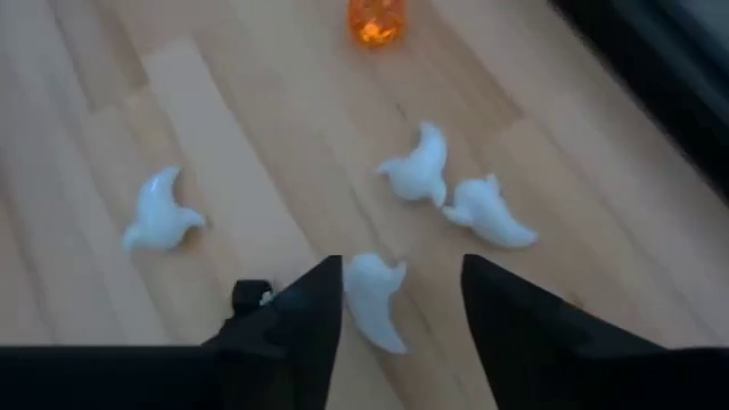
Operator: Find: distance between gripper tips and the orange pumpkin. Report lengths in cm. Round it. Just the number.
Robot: 11
